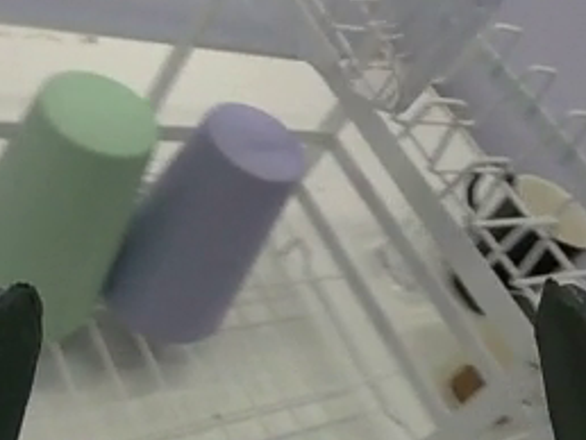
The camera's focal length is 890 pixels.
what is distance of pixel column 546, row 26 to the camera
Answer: The depth is 101.3cm.
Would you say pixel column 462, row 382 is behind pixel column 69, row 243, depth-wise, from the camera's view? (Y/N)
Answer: Y
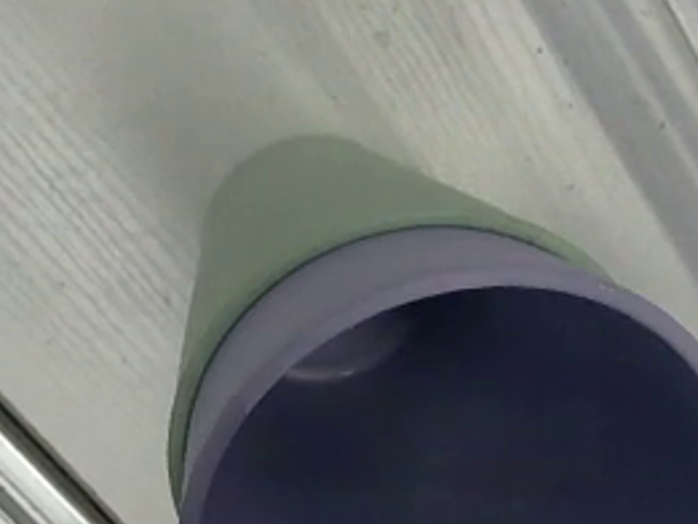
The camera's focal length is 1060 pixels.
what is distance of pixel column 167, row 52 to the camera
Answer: The depth is 28.1cm.
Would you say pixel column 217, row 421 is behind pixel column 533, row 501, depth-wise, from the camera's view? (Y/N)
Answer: N
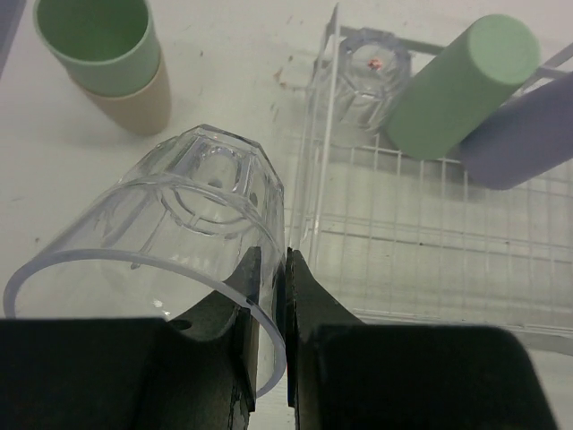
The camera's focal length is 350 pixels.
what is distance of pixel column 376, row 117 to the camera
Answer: The depth is 31.1cm.
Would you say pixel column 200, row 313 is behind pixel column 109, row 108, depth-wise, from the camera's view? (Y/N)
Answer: N
